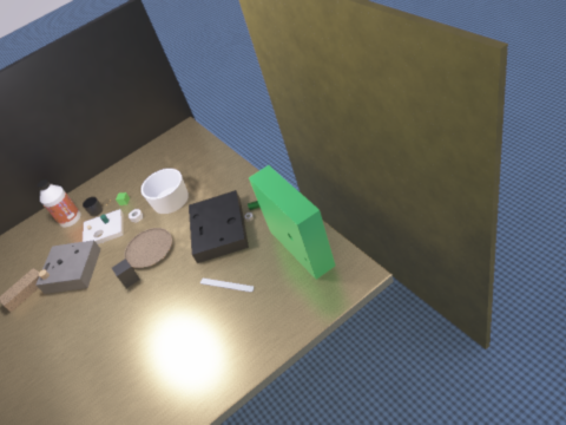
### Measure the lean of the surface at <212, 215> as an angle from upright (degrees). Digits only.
90

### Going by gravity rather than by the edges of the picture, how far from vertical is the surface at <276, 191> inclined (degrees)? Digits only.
90

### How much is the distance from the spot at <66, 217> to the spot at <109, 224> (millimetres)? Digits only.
145

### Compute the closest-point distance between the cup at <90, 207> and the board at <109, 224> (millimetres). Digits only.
25

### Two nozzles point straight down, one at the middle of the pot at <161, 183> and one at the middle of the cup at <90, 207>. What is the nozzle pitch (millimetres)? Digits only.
236

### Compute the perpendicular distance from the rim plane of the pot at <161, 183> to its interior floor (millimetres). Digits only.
63

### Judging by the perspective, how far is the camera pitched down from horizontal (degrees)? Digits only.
44

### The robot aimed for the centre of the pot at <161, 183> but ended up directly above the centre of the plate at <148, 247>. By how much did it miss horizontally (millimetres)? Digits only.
179

